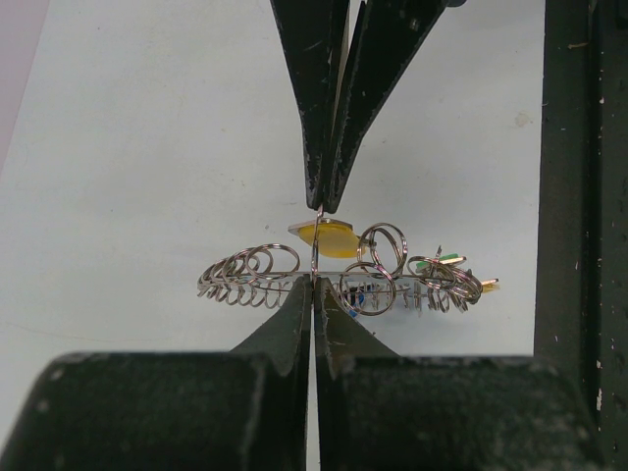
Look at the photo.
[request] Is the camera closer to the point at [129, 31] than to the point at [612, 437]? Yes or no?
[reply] No
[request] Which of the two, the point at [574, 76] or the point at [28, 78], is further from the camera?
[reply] The point at [28, 78]
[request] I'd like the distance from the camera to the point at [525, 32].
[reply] 14 in
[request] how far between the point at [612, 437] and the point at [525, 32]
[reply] 13 in
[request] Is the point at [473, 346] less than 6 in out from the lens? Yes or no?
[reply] No
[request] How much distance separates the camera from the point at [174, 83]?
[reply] 19 in
